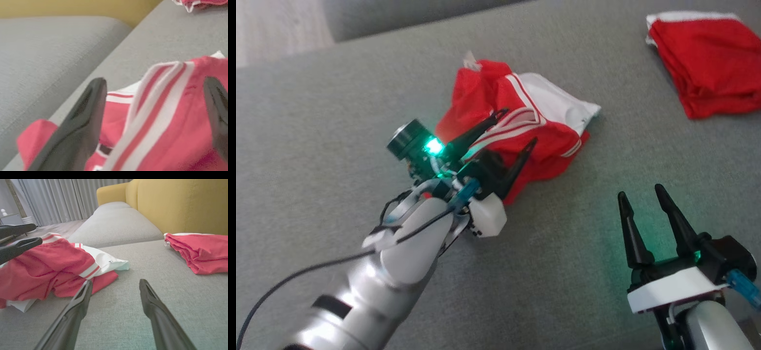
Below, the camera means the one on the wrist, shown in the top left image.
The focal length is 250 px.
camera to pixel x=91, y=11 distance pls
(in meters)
~0.768 m
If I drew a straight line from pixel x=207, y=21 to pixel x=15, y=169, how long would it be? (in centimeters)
~31.7 cm
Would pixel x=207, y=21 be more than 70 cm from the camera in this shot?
No
